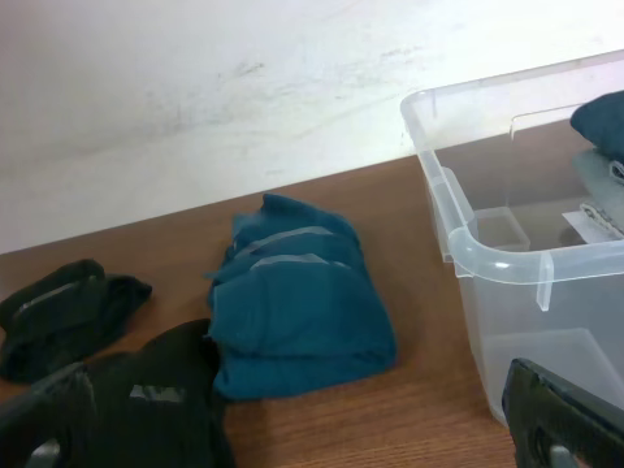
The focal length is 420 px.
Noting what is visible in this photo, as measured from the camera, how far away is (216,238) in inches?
21.29

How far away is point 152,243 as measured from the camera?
0.57 meters

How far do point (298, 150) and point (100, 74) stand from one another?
0.921 ft

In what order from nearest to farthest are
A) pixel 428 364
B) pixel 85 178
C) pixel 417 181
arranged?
pixel 428 364
pixel 417 181
pixel 85 178

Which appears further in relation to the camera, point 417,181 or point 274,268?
point 417,181

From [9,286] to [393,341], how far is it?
54.4 cm

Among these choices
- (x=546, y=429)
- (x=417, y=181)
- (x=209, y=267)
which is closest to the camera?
(x=546, y=429)

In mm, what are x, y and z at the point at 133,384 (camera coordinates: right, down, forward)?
(-114, 95, 264)

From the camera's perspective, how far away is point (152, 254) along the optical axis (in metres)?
0.55

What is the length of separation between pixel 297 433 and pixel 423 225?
0.26 meters

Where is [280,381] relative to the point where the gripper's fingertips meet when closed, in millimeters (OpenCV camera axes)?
(-19, 67, 192)

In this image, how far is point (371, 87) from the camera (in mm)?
575

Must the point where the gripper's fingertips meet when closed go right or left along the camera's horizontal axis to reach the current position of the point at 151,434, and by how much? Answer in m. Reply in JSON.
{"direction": "left", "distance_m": 0.086}

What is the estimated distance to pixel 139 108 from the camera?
1.874ft

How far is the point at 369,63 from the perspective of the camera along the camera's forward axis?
22.01 inches

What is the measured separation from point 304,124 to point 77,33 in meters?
0.31

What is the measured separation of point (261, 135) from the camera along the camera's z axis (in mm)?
598

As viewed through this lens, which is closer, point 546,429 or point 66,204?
point 546,429

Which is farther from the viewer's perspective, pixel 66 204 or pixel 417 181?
pixel 66 204

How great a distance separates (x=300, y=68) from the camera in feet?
1.83

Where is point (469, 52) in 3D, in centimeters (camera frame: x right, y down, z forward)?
(20.8, -24.0, 55.9)

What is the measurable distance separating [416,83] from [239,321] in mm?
445

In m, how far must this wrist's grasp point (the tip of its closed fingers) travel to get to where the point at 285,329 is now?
0.18

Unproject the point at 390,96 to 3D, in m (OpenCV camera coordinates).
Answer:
(0.108, -0.188, 0.582)

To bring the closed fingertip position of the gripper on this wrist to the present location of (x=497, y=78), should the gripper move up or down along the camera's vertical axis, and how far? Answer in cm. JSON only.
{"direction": "up", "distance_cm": 17.1}

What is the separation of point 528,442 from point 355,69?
0.54m

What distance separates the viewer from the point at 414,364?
11.87 inches
